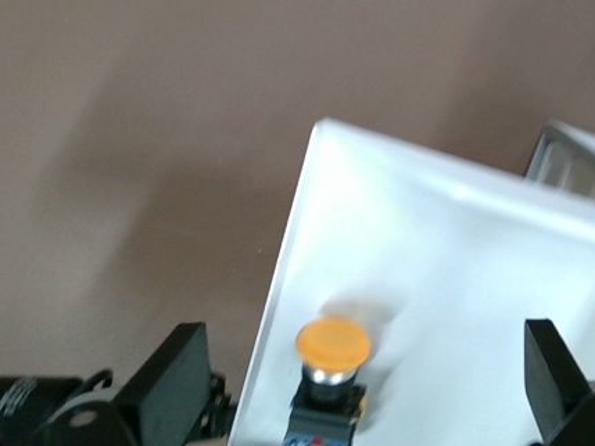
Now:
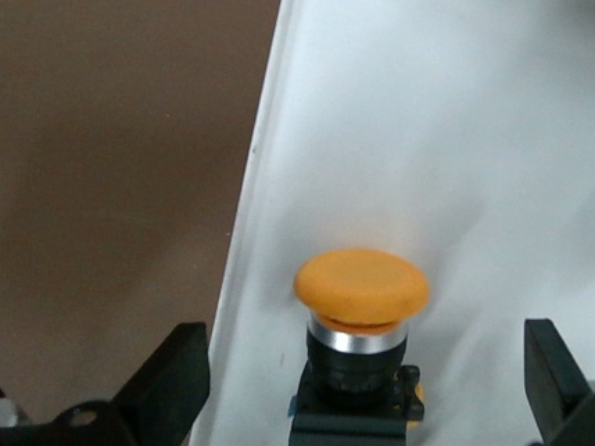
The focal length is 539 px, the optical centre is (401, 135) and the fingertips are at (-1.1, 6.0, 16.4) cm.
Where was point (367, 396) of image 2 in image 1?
[331, 403]
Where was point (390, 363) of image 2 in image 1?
[344, 387]
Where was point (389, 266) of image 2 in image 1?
[349, 335]
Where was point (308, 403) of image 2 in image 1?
[300, 402]
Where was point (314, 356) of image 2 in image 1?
[304, 379]
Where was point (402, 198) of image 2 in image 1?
[362, 295]
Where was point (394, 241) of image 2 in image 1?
[355, 316]
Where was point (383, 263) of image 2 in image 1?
[346, 333]
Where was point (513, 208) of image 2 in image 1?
[425, 305]
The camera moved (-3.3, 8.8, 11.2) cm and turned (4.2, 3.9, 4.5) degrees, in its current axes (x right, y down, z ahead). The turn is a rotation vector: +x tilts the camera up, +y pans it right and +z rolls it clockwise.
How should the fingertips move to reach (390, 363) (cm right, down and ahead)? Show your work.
In image 1: (344, 387)
Lens distortion: small
Without the rotation = (344, 387) rotated by (-4.2, -3.9, -4.5) degrees = (326, 445)
Shift in y = 445 − 363 = 82 px
Pixels from centre = 445 − 135 = 310 px
Depth = (focal length × move down − pixels from centre × move ahead) / shift = (539 × 8.8 − 310 × 11.2) / 82 = (4743.2 − 3472) / 82 = 1271.2 / 82 = 15.5 cm
Right of the camera = (x − centre x) × depth / focal length = (390 − 401) × 15.5 / 539 = -0.3 cm
Down from the camera = (y − centre y) × depth / focal length = (363 − 135) × 15.5 / 539 = 6.6 cm
Offset = (right, down, depth) − fingertips = (-0.3, 6.6, 15.5) − (-1.1, 6.0, 16.4) = (0.8, 0.6, -0.9) cm
Between the fingers? yes
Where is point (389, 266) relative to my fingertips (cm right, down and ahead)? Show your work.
In image 1: (349, 335)
Lens distortion: small
Without the rotation = (349, 335) rotated by (-4.2, -3.9, -4.5) degrees = (328, 388)
Shift in y = 388 − 266 = 122 px
Pixels from centre = 388 − 135 = 253 px
Depth = (focal length × move down − pixels from centre × move ahead) / shift = (539 × 8.8 − 253 × 11.2) / 122 = (4743.2 − 2833.6) / 122 = 1909.6 / 122 = 15.7 cm
Right of the camera = (x − centre x) × depth / focal length = (389 − 401) × 15.7 / 539 = -0.3 cm
Down from the camera = (y − centre y) × depth / focal length = (266 − 135) × 15.7 / 539 = 3.8 cm
Offset = (right, down, depth) − fingertips = (-0.3, 3.8, 15.7) − (-1.1, 6.0, 16.4) = (0.8, -2.2, -0.7) cm
Between the fingers? no
